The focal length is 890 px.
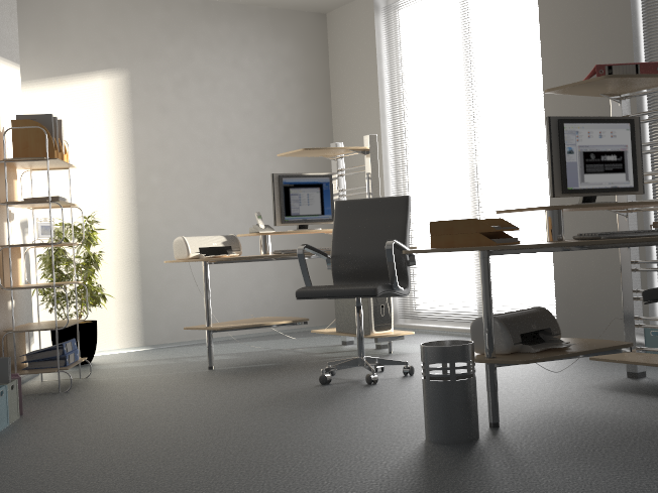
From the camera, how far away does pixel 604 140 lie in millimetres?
4137

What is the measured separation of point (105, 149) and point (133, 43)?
0.93 m

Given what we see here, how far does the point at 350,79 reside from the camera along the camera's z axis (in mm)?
8229

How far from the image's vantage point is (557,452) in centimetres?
311

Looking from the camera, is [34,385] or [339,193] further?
[339,193]

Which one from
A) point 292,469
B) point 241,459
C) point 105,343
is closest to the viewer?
point 292,469

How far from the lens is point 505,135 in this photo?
22.2 ft

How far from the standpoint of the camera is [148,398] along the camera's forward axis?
4913 mm

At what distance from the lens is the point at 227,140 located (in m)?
7.97

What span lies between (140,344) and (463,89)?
3.36m

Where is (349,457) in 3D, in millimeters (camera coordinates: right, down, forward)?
(76, 763, 3251)

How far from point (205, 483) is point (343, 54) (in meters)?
5.91

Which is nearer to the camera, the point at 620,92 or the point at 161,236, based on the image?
the point at 620,92

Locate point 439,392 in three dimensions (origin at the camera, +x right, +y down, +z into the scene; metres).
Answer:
(0.42, 0.55, 3.35)

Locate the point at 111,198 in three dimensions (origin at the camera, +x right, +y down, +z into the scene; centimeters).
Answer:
(-177, -40, 743)

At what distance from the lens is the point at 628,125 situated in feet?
13.7

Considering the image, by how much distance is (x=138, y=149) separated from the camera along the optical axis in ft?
24.8

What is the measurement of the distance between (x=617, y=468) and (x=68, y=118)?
221 inches

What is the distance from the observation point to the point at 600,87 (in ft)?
13.8

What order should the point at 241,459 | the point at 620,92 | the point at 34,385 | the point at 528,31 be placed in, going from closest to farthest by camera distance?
the point at 241,459, the point at 620,92, the point at 34,385, the point at 528,31

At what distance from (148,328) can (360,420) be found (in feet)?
13.1

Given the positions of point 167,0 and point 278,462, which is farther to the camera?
point 167,0

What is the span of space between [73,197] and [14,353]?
219cm
